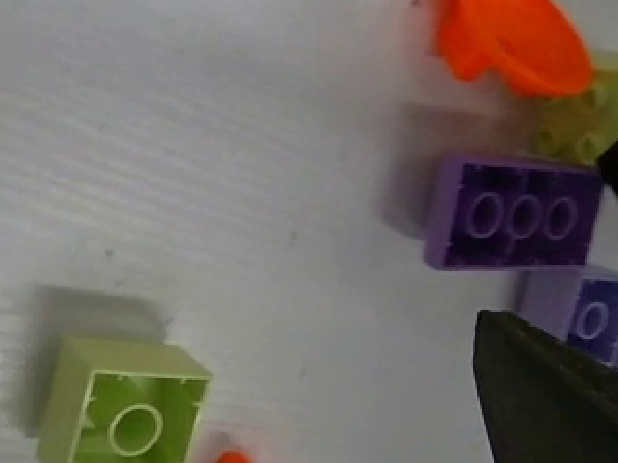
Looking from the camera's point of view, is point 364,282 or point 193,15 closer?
point 193,15

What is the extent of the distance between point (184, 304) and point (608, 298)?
0.148m

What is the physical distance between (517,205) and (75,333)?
13.4 centimetres

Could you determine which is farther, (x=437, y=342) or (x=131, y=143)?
(x=437, y=342)

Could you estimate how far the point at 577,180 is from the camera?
249mm

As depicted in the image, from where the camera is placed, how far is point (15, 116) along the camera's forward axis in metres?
0.173

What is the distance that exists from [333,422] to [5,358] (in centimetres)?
10.5

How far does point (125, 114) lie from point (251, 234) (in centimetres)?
4.8

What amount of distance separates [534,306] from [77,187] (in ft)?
0.520

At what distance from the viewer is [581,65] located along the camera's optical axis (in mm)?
233

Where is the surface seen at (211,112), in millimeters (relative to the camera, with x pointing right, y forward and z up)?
(-24, 199, 29)

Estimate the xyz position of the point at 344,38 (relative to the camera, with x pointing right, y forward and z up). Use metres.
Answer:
(0.009, 0.214, 0.051)

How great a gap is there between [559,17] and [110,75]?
0.135 metres

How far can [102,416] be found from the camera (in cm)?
18.3

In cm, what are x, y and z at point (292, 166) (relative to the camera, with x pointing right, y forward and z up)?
(-0.5, 21.6, 1.7)

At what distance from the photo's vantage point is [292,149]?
0.704ft

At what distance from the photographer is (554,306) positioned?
26.6cm

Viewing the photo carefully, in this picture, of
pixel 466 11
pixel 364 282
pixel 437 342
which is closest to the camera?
pixel 466 11

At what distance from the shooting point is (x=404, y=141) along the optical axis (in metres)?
0.235

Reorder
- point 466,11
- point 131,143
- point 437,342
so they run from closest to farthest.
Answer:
point 131,143, point 466,11, point 437,342

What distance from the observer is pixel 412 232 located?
0.246m

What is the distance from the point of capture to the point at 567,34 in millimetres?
240
